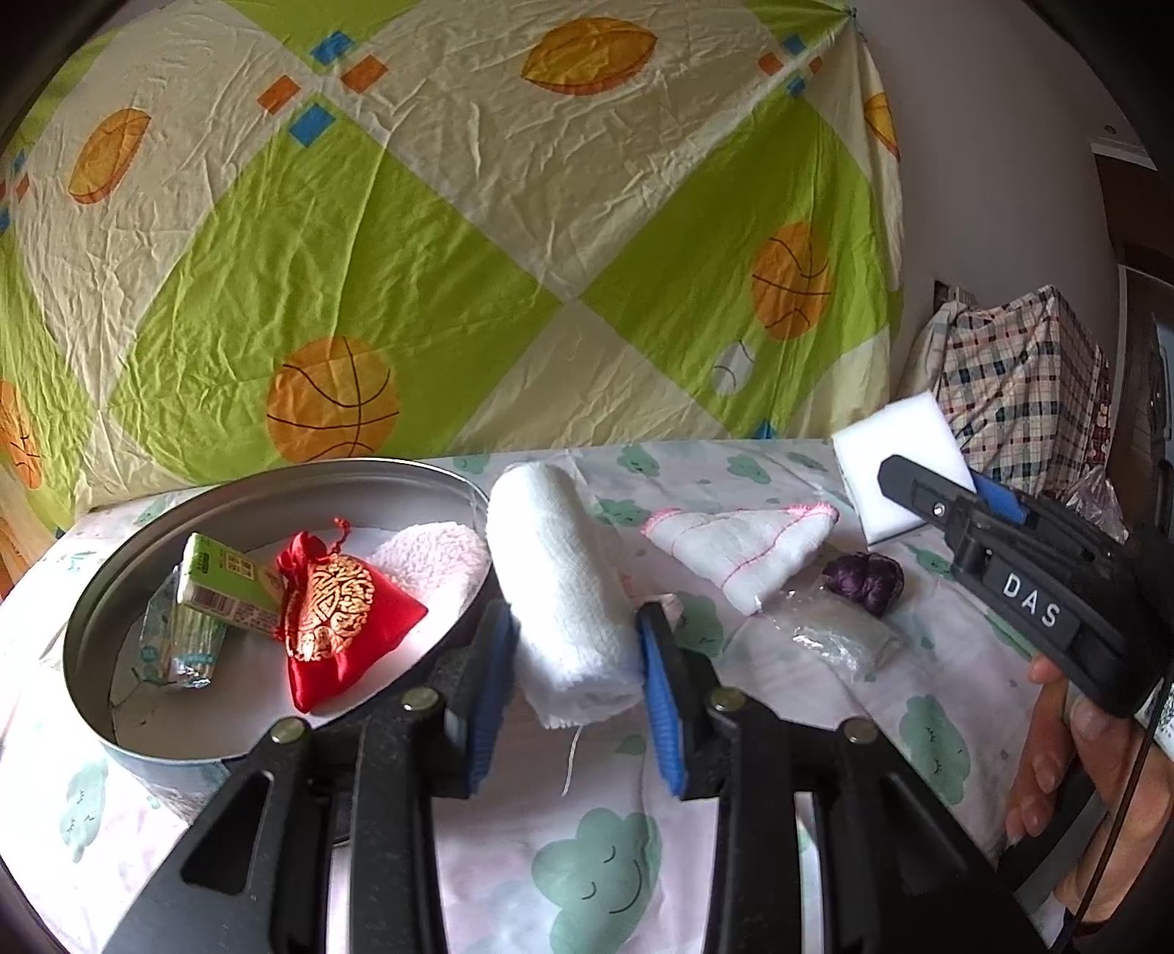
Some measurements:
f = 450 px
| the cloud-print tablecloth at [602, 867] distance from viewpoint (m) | 0.12 |
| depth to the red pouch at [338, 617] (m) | 0.19 |
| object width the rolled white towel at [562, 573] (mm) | 30 |
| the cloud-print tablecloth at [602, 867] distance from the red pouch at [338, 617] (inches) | 6 |
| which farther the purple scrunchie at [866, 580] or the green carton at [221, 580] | purple scrunchie |
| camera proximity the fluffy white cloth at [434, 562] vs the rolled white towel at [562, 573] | rolled white towel |
